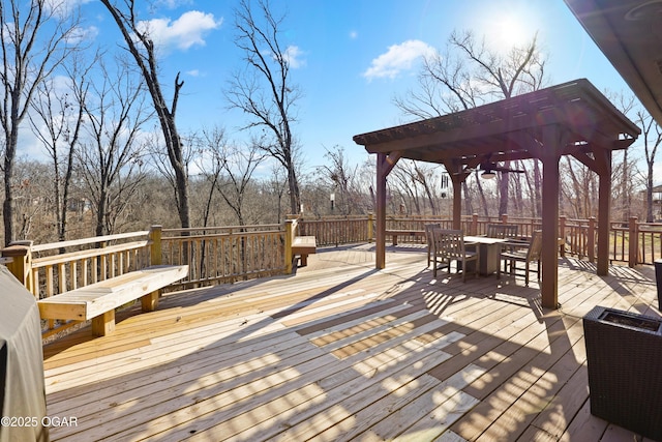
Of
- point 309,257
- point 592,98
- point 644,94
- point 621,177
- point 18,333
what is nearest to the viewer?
point 18,333

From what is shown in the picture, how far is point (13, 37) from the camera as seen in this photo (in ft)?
27.3

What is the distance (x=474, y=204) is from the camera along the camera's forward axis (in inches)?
1008

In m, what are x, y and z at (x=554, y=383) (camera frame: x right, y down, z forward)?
(1.59, 1.15, 2.19)

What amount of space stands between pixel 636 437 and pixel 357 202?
62.2 ft

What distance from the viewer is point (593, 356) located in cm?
178

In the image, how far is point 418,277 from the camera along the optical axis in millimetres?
5414

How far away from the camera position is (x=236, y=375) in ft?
7.59

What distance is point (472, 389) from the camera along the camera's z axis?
2115 mm

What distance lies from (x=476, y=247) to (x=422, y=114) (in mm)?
11942

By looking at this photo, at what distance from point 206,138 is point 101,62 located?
486 centimetres

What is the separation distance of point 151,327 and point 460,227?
22.7 feet

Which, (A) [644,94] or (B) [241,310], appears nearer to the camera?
(A) [644,94]

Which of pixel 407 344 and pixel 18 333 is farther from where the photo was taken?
pixel 407 344

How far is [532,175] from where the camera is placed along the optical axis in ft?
57.2

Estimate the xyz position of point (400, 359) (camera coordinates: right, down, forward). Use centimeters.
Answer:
(57, 113, 253)

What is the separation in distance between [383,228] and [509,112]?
2940 mm

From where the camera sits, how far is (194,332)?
310 cm

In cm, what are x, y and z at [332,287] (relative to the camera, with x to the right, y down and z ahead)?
(2, 103, 481)

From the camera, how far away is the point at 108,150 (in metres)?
12.6

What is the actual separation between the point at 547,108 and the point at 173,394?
4790 mm

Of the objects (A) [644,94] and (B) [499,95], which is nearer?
(A) [644,94]

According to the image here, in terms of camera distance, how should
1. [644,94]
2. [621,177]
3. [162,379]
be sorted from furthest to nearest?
[621,177] > [644,94] > [162,379]
